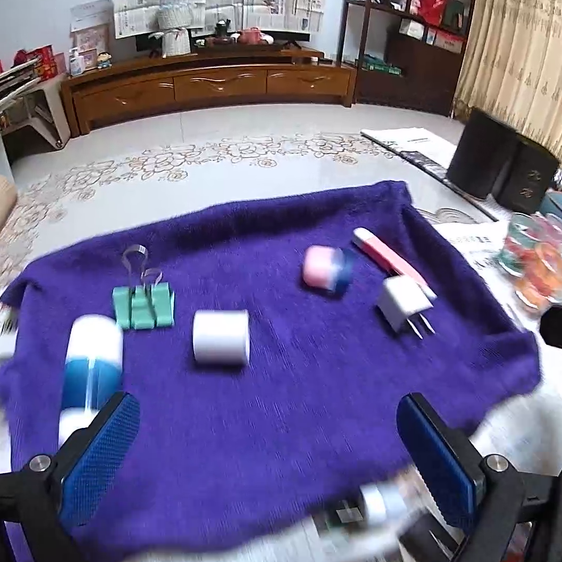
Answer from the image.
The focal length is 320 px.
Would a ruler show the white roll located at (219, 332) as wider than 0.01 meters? Yes
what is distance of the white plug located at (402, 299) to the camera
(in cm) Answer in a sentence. The z-distance from the camera to the white plug located at (402, 299) is 19.7 centimeters.
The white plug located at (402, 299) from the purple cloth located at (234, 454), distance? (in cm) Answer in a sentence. A straight line from the white plug located at (402, 299) to the purple cloth located at (234, 454) would be 14.0 centimeters long.
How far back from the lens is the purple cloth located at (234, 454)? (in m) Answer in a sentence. In this image, the depth of the purple cloth located at (234, 454) is roughly 0.158 meters.
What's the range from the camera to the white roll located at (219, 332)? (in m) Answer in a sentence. From the lens, the white roll located at (219, 332) is about 0.175 meters away.
